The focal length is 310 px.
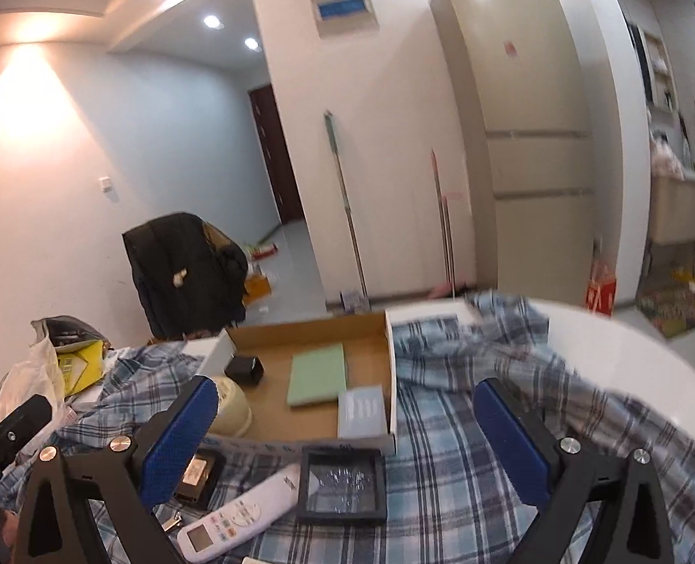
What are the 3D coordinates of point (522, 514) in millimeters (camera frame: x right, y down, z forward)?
(138, 179, 155)

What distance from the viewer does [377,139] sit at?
4.836 feet

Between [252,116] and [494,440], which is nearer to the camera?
[494,440]

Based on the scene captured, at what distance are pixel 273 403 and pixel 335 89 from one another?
1564 mm

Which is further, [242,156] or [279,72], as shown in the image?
[242,156]

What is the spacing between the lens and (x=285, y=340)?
1.368 feet

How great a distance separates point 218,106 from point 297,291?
251.5 cm

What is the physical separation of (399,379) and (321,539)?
19.8 cm

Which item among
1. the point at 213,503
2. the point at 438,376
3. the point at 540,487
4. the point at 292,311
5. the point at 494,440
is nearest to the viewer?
the point at 540,487

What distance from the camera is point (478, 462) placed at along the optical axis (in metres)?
0.21

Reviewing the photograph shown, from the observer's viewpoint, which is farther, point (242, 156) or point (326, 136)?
point (242, 156)

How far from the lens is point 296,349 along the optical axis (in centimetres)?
41.2

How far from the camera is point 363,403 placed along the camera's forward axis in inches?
11.20

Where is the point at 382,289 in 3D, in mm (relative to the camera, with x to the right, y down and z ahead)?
(211, 46, 1850)

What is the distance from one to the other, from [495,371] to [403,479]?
133 mm

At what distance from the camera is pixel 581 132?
86.1 centimetres

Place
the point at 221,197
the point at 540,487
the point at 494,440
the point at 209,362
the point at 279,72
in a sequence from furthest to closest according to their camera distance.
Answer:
the point at 221,197
the point at 279,72
the point at 209,362
the point at 494,440
the point at 540,487

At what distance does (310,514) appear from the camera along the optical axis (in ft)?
0.58

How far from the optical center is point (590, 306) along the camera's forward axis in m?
1.17

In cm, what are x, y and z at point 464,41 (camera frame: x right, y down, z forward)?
(44.3, -90.6, 82.0)

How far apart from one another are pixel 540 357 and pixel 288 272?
260.6cm

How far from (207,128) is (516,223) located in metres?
3.09

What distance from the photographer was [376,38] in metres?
1.22
